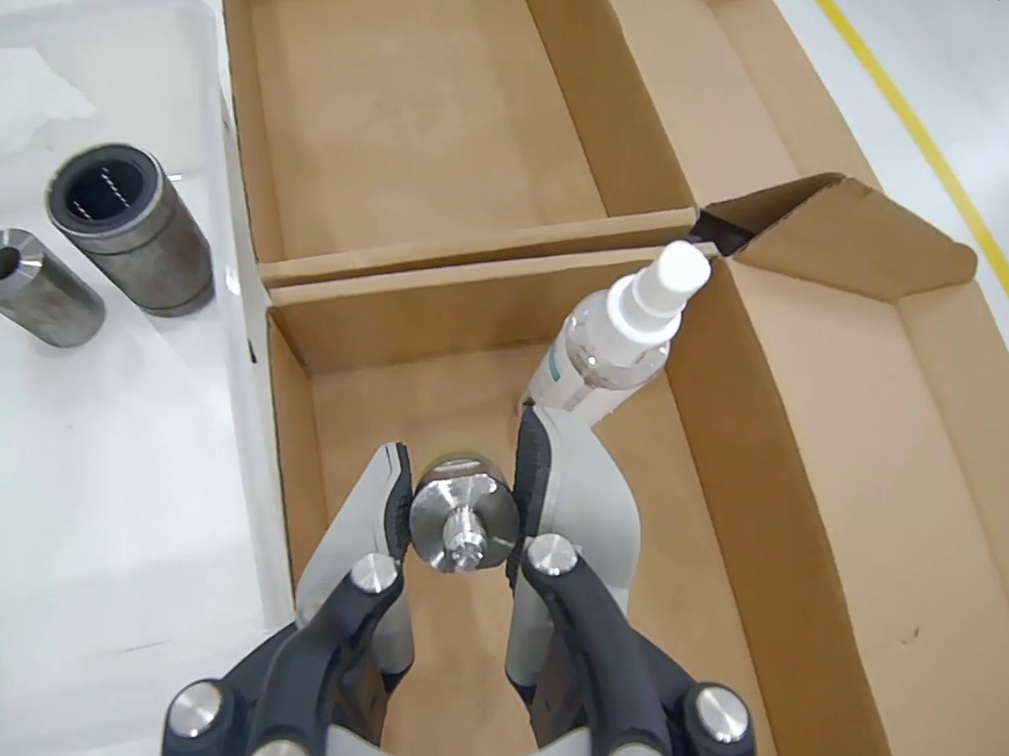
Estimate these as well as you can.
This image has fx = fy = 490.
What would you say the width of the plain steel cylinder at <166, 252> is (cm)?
5 cm or so.
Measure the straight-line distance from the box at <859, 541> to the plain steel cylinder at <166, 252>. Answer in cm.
Just about 35 cm.
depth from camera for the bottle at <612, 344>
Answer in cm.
Roughly 17 cm.
